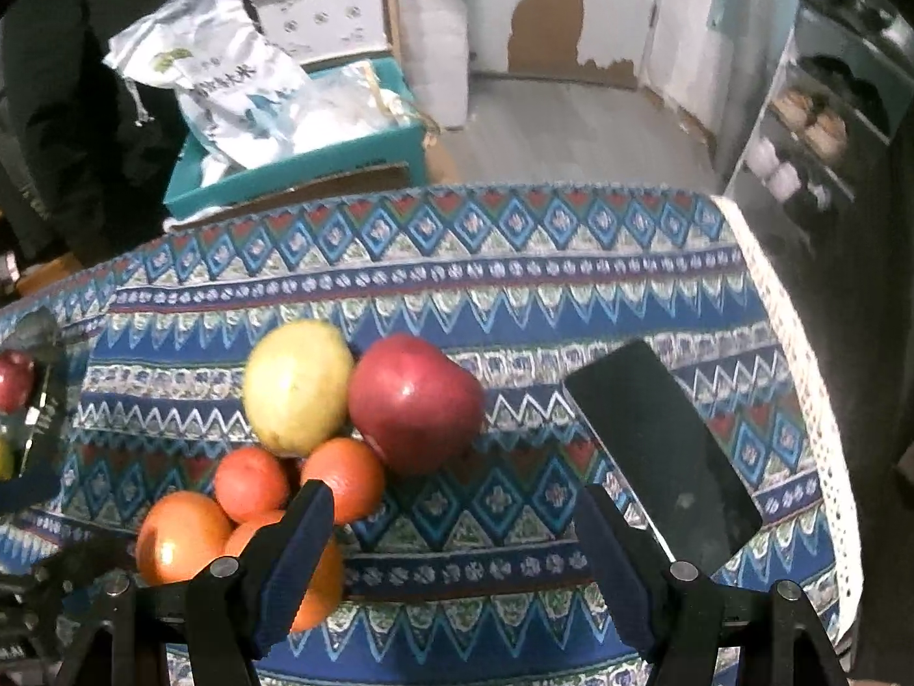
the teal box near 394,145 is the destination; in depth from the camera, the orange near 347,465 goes farther
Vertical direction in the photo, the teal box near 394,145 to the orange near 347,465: down.
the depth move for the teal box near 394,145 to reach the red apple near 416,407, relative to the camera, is closer
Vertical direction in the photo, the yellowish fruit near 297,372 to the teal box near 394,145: up.
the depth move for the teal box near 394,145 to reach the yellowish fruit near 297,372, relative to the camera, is closer
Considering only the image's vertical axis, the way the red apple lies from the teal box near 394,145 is down.
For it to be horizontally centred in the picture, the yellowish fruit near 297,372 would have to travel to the right.
